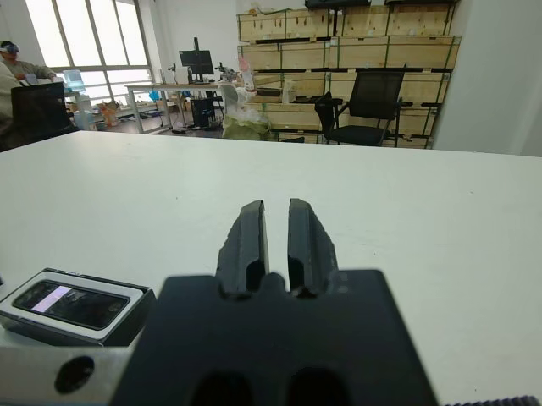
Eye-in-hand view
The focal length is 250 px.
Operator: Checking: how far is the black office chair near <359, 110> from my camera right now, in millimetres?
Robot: 2437
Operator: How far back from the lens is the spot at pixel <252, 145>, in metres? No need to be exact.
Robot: 0.63
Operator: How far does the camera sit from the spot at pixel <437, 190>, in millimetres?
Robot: 391
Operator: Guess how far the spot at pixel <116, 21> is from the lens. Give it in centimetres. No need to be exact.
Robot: 411
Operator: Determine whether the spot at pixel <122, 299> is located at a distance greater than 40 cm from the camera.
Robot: nope
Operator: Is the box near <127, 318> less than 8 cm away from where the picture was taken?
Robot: nope
